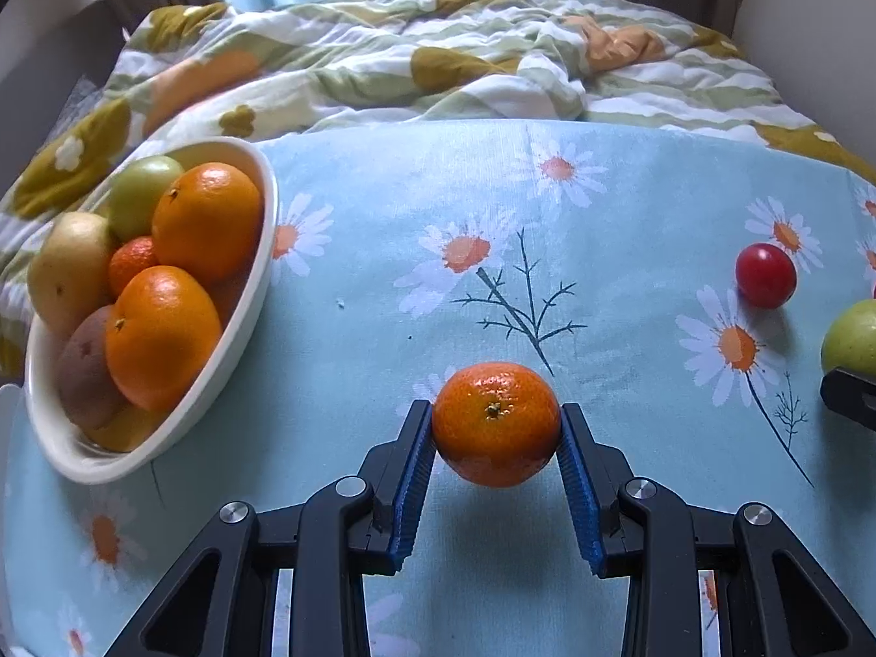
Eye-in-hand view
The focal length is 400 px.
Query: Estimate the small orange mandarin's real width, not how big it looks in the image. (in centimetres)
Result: 3.4
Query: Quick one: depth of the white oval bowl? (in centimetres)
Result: 13.8
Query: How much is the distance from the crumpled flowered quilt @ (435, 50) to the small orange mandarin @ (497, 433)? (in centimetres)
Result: 62.9
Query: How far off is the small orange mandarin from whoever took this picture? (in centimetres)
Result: 9.7
